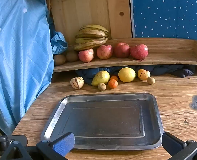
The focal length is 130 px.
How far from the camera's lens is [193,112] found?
0.29m

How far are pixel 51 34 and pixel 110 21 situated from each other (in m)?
0.28

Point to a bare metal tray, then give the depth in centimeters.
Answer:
(154, 103), 34.6 centimeters

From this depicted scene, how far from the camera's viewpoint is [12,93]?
16.60 inches

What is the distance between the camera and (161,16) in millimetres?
475

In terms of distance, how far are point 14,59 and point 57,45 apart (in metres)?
0.21

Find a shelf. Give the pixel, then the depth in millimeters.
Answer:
[170, 58], 483 millimeters

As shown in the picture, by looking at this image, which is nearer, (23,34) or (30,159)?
(30,159)

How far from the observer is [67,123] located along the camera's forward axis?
1.161 ft

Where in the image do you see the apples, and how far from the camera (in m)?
(86, 55), 0.530 m

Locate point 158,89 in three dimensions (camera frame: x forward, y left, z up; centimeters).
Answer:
(42.2, -19.9, -2.9)

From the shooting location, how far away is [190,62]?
43.7 cm

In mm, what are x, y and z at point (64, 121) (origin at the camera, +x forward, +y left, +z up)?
(362, 101, -116)

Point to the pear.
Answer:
(100, 77)

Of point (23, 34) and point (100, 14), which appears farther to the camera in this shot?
point (100, 14)

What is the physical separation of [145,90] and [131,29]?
27.9cm

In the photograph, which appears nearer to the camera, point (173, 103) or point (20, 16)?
point (173, 103)

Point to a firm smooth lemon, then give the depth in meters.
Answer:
(126,74), 0.472 meters

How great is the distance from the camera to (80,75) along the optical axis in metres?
0.56

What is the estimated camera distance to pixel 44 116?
0.40m

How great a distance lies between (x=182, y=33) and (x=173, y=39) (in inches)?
2.19

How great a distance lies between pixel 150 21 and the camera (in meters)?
0.50
